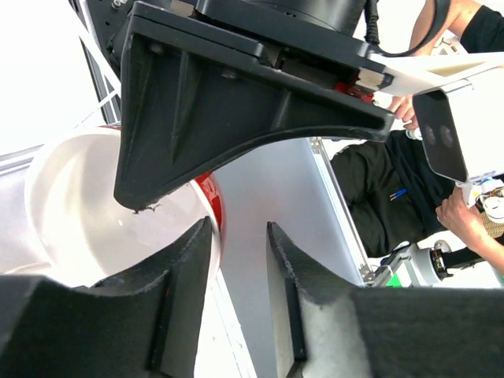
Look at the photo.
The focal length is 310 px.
- does the gripper's pointing line pass within 40 millimeters of the white bowl at (93,238)
(Y/N)
- N
- Is the white bowl at (93,238) beyond where the jaws end up after a 23 millimeters advance along their pointing direction? (Y/N)
- N
